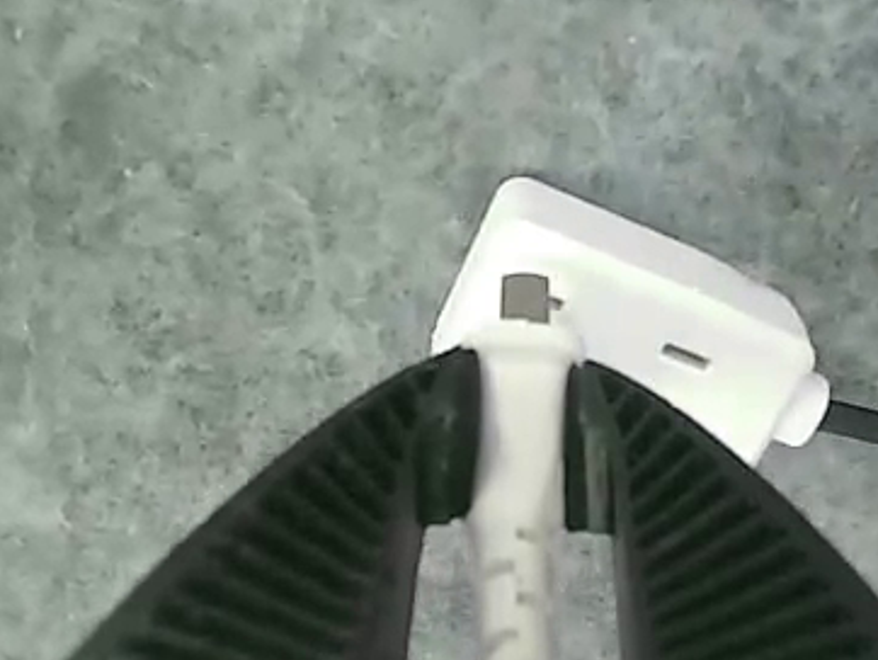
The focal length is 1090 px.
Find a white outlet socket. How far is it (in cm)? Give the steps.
Location: (651, 314)
Edge pixels: (466, 259), (827, 387)
Apparent size = sqrt((827 - 466)^2 + (387 - 259)^2) = 383 px
Real size ≈ 5.7 cm
Distance = focal length * real size / apparent size = 1090 * 5.7 / 383 = 16.2 cm
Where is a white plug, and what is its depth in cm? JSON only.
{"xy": [510, 564], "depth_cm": 11.9}
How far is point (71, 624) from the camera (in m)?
0.183
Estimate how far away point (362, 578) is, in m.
0.092
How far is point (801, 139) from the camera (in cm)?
16.0
